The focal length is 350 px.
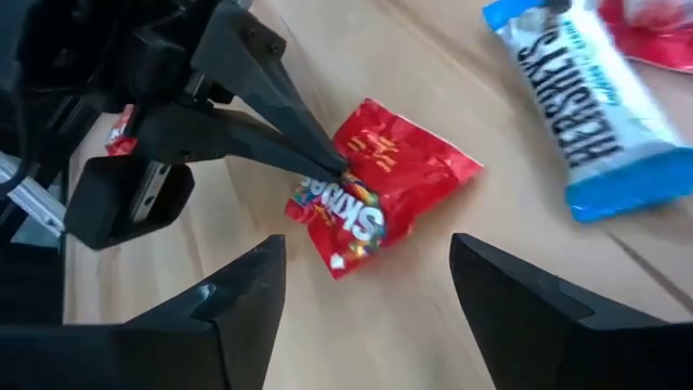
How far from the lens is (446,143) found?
0.139 metres

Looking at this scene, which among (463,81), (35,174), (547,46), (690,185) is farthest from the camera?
(35,174)

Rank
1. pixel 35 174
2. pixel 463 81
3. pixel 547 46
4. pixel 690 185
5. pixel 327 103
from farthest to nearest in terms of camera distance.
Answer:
pixel 35 174 → pixel 327 103 → pixel 463 81 → pixel 547 46 → pixel 690 185

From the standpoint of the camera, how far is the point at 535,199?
122mm

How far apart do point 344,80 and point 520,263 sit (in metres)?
0.142

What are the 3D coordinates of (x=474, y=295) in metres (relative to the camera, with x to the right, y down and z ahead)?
(0.034, 0.027, 0.091)

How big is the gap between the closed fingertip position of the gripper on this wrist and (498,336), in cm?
4.1

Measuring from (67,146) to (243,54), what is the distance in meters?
0.404

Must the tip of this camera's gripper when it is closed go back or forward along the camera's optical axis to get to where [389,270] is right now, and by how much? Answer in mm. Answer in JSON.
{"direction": "forward", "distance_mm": 37}

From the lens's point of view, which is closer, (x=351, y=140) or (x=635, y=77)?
(x=635, y=77)

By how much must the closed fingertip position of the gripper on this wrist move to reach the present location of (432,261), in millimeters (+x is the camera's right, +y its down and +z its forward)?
(24, 8, 28)

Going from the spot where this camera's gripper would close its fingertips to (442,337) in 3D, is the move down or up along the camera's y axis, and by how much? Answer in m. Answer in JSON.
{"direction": "down", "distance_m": 0.034}

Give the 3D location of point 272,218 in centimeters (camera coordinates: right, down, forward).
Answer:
(-3.9, 1.5, 19.7)

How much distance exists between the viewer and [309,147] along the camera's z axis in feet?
0.503

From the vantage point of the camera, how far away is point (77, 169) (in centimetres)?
40.4

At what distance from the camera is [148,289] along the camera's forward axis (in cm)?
24.8

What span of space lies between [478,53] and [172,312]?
0.490 ft

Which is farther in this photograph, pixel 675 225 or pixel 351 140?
pixel 351 140

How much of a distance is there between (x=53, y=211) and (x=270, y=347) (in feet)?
1.351

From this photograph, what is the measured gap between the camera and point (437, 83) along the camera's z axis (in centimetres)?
15.9

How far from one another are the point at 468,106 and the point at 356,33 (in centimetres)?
8.8

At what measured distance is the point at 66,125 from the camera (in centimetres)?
41.8

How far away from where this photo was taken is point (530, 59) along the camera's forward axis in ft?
0.420

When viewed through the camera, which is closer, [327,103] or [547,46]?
[547,46]

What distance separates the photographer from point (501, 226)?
4.96 inches

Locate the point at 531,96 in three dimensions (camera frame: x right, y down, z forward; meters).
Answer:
(0.071, -0.036, 0.132)

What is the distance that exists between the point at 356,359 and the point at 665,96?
14.0cm
